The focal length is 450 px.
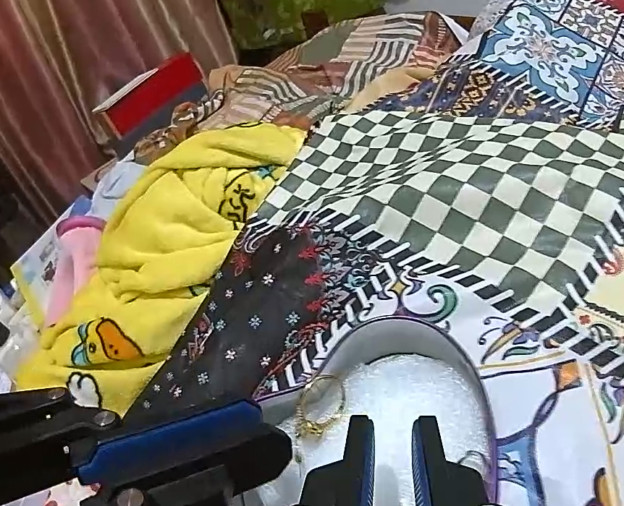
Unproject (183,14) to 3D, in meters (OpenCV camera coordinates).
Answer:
(-0.523, -0.929, 1.511)

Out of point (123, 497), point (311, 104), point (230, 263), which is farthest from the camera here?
point (311, 104)

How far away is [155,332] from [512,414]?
0.31 m

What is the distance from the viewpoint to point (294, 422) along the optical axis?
0.509 ft

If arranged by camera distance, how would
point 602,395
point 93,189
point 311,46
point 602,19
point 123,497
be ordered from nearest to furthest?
1. point 123,497
2. point 602,395
3. point 602,19
4. point 311,46
5. point 93,189

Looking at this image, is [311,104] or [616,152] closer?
[616,152]

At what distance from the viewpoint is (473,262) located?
0.653 feet

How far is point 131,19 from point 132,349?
1.56 m

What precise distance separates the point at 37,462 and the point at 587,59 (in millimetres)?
554

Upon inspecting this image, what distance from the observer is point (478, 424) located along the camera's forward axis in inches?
5.38

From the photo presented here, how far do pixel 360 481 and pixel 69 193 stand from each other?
1.76 meters

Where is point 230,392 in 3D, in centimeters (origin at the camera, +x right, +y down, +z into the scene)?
(-4.3, 7.0, 22.0)

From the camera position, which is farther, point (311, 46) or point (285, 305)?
point (311, 46)

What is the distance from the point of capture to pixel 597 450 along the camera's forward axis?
129mm

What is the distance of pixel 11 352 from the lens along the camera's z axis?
0.45m

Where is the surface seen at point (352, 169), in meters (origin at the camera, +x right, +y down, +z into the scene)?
(0.028, -0.060, 0.318)

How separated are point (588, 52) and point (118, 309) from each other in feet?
1.83

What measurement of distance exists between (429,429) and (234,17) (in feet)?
5.69

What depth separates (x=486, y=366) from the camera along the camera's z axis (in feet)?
0.55

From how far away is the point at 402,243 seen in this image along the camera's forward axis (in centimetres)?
22.3

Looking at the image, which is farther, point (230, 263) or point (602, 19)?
point (602, 19)

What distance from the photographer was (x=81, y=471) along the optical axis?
102 millimetres

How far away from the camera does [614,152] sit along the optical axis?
0.20 m
